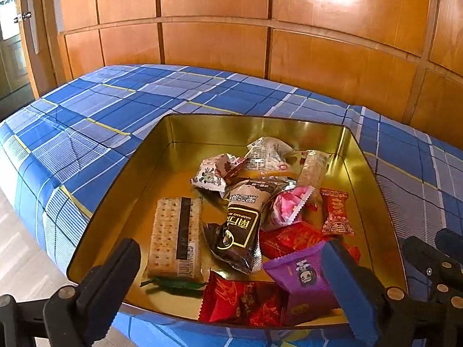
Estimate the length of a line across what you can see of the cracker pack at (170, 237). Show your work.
True size ≈ 4.7 cm
Edges: (150, 236), (200, 240)
Size in pixels = √((200 - 150)² + (240 - 236)²) = 50 px
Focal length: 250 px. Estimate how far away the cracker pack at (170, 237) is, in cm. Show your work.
Depth = focal length · true size / size in pixels = 250 · 4.7 / 50 = 23.5 cm
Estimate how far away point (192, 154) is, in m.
0.363
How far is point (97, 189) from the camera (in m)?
0.300
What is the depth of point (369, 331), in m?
0.060
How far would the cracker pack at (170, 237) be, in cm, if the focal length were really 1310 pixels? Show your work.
Depth = focal length · true size / size in pixels = 1310 · 4.7 / 50 = 123.1 cm
